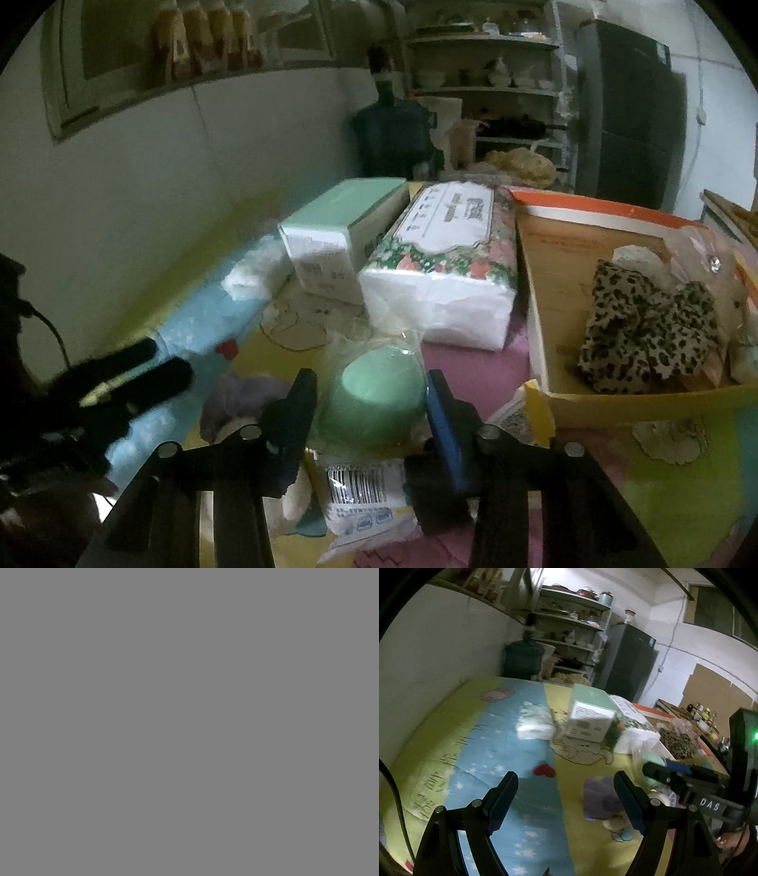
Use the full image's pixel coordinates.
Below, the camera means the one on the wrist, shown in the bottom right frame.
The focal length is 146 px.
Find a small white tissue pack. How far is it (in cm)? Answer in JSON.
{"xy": [535, 724], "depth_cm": 19.4}
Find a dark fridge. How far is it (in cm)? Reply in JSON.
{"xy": [630, 663], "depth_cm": 172.4}
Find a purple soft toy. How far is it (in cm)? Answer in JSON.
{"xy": [599, 798], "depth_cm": 12.9}
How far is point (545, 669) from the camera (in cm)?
129.3
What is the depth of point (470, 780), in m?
0.128
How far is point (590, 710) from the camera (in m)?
0.205
